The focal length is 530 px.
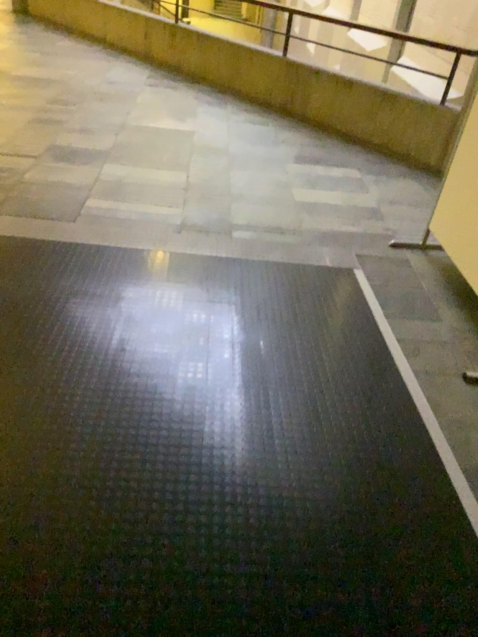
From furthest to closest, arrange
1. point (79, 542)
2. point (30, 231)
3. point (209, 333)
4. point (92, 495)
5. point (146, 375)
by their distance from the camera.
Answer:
1. point (30, 231)
2. point (209, 333)
3. point (146, 375)
4. point (92, 495)
5. point (79, 542)

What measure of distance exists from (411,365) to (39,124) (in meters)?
3.65

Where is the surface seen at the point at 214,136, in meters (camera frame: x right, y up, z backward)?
(-0.21, 1.54, -4.70)

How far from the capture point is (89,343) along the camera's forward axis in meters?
2.12

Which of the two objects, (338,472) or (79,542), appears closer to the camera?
(79,542)

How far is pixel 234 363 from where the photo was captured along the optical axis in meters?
2.12

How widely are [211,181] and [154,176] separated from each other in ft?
1.34

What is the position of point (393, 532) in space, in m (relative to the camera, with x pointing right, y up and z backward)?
(0.44, -0.63, -1.52)

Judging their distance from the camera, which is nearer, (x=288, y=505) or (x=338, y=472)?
(x=288, y=505)

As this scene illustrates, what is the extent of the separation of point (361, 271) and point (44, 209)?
6.20 feet

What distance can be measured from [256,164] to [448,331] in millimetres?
2226

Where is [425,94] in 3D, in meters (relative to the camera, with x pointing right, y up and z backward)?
(1.63, 1.89, -4.62)

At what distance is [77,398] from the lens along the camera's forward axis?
1844mm

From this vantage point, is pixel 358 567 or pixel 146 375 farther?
pixel 146 375

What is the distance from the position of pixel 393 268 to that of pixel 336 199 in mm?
984

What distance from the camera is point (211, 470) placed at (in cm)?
164

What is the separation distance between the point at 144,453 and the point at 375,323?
1316 mm

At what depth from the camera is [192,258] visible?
287 centimetres

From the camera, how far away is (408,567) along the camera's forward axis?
4.68 feet

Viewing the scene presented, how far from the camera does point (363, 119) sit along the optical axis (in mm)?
4871

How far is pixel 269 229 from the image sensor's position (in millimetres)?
3322

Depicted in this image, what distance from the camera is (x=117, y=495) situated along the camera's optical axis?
1521 millimetres

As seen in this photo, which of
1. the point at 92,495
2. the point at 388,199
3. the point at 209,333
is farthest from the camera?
the point at 388,199
